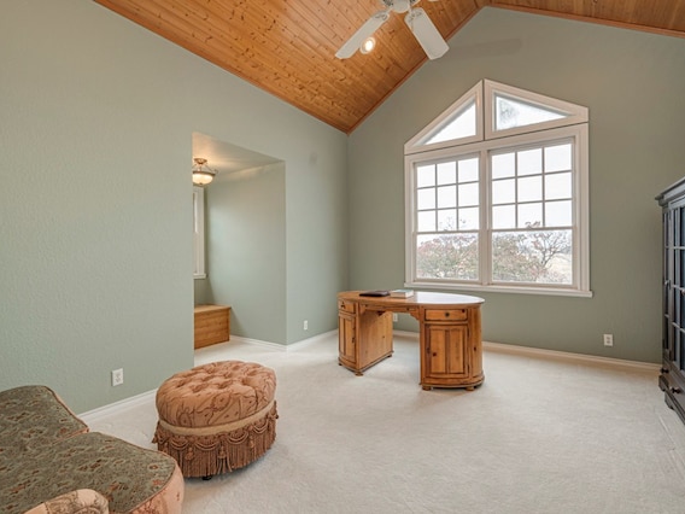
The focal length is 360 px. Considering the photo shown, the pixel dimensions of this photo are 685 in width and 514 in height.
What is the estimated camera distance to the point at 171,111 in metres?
3.28

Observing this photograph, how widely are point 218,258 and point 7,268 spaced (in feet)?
9.40

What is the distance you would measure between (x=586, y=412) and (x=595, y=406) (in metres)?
0.17

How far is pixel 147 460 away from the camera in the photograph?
1401 millimetres

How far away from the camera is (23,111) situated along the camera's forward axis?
243 cm

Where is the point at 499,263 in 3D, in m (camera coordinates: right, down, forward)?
(1.97, 0.08, 4.42)

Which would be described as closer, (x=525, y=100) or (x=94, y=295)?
(x=94, y=295)

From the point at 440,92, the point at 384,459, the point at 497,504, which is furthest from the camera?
the point at 440,92

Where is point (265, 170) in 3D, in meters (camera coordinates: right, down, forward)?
(-0.99, -1.12, 4.64)

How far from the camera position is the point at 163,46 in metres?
3.20

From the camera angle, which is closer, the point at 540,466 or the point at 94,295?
the point at 540,466

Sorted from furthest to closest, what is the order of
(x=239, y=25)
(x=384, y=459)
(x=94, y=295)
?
(x=239, y=25) > (x=94, y=295) > (x=384, y=459)

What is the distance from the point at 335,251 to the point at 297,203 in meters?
1.04

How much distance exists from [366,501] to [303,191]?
372 centimetres

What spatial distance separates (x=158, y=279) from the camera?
10.5 feet

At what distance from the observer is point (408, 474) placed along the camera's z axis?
6.54 ft

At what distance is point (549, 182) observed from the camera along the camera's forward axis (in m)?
4.09

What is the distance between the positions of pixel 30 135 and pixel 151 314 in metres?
1.56

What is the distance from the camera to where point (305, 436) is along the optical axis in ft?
8.00

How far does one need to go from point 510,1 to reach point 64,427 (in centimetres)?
558

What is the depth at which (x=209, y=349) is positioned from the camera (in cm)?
469

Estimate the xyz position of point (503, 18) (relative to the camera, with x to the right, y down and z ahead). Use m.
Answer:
(1.95, -2.88, 4.28)
